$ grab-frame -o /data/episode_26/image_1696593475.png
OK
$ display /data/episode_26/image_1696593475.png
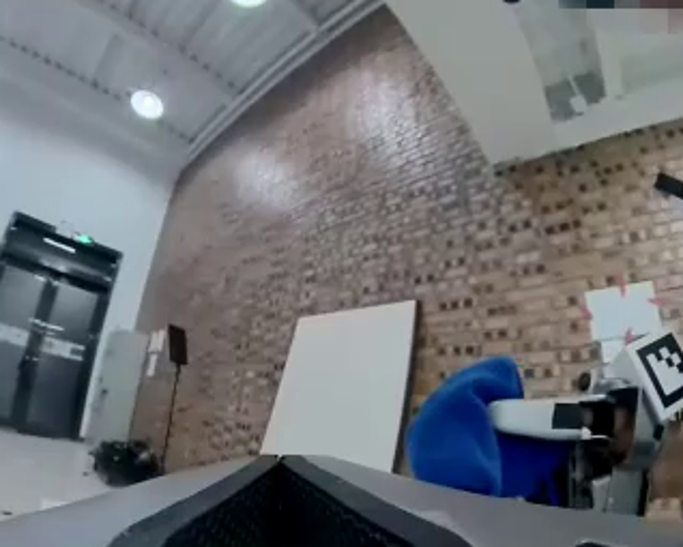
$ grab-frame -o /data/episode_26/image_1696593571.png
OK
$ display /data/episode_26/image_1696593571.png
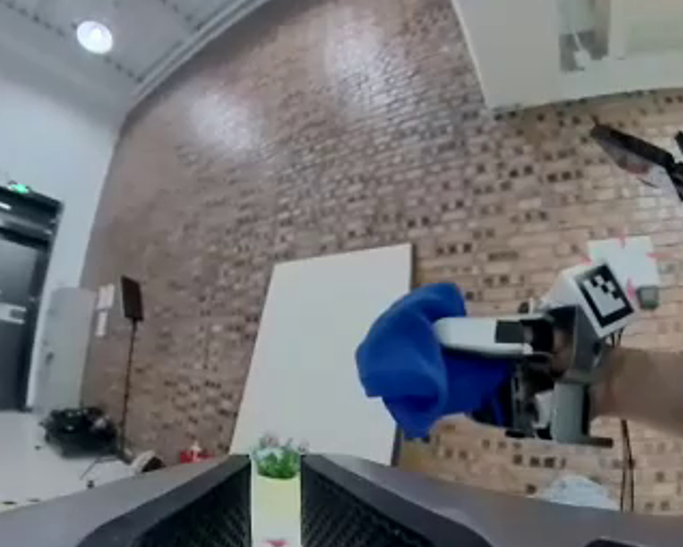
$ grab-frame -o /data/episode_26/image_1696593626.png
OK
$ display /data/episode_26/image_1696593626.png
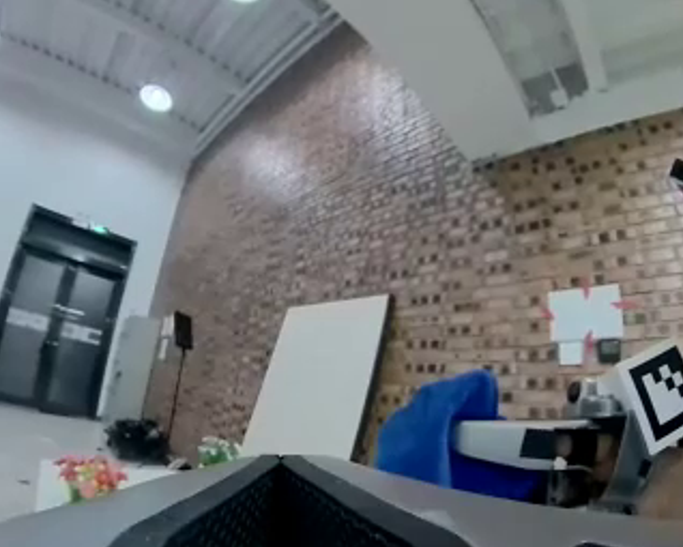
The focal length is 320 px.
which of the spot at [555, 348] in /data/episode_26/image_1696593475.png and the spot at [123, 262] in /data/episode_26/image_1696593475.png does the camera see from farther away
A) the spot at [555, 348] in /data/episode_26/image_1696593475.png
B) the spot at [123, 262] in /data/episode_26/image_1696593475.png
B) the spot at [123, 262] in /data/episode_26/image_1696593475.png

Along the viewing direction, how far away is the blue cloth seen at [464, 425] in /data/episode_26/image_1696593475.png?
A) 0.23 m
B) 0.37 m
A) 0.23 m

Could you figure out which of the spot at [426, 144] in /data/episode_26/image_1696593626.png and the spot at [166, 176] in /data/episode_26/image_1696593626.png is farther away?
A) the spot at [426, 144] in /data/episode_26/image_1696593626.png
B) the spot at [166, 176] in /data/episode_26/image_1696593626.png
B) the spot at [166, 176] in /data/episode_26/image_1696593626.png

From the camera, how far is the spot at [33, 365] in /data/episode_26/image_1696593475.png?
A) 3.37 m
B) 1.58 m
A) 3.37 m

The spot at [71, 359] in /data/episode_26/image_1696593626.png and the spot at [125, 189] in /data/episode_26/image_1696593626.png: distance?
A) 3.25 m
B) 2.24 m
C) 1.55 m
A) 3.25 m

